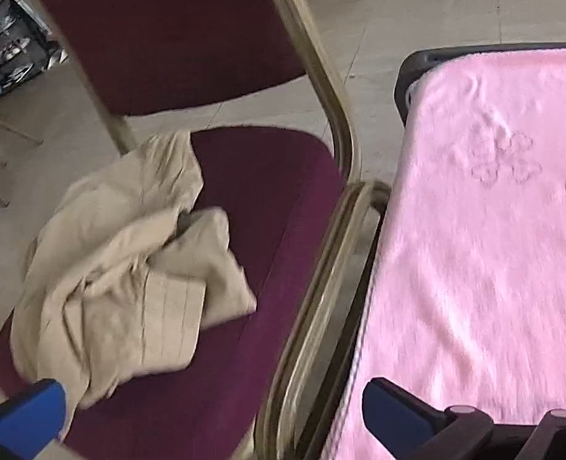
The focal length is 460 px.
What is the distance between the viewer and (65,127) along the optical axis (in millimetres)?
2367

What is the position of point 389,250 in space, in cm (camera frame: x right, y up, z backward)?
(9.5, -1.7, -40.2)

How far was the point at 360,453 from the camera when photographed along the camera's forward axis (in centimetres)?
30.6

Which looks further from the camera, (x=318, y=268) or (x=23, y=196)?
(x=23, y=196)

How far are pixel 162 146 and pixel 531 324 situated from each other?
1.410ft

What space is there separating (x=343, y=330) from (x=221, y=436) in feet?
0.449

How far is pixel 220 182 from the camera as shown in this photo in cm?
49.8

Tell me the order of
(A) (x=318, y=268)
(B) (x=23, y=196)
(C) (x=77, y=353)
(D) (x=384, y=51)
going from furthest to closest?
(B) (x=23, y=196), (D) (x=384, y=51), (A) (x=318, y=268), (C) (x=77, y=353)

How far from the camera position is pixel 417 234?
403mm

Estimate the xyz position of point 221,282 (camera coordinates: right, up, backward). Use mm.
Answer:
(-45, -39, -337)

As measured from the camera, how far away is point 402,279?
15.10 inches

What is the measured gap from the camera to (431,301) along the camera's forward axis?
0.358 metres

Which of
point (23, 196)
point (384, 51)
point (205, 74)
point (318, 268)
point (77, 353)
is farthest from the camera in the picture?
point (23, 196)

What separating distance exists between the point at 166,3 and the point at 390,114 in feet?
2.572

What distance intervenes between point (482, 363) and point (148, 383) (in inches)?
10.49

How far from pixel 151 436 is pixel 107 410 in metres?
0.057

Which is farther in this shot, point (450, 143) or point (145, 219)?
point (450, 143)

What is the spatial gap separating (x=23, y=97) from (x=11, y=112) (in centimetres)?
18.7

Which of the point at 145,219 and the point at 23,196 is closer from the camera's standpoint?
the point at 145,219

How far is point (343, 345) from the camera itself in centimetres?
38.1

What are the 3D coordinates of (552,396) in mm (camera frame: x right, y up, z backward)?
(190, -107, -264)

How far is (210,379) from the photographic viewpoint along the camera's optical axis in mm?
342

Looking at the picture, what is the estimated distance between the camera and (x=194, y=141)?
1.855 ft
